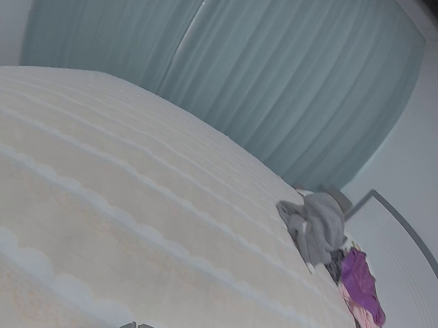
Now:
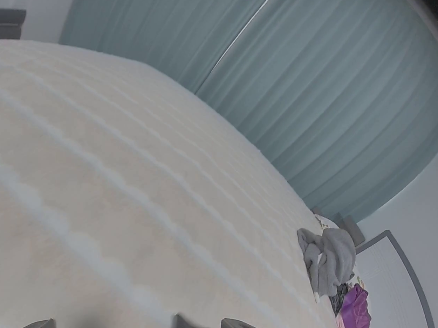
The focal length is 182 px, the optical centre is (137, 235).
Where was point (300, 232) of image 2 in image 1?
[279, 204]
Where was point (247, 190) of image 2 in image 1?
[212, 170]
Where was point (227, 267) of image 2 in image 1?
[185, 246]
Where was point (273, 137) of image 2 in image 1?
[241, 122]
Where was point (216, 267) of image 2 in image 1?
[169, 247]
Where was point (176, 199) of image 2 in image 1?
[118, 183]
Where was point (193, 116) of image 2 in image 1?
[150, 110]
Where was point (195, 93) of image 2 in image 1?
[157, 92]
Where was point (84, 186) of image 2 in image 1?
[11, 183]
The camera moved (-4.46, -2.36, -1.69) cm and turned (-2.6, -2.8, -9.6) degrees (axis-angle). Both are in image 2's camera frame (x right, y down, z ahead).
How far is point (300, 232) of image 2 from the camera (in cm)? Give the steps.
Match in image 1: (279, 204)
Lens distortion: too large to triangulate
Estimated depth ≈ 39.1 cm
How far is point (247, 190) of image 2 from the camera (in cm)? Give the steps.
Match in image 1: (212, 170)
Lens distortion: too large to triangulate
Estimated depth ≈ 34.0 cm
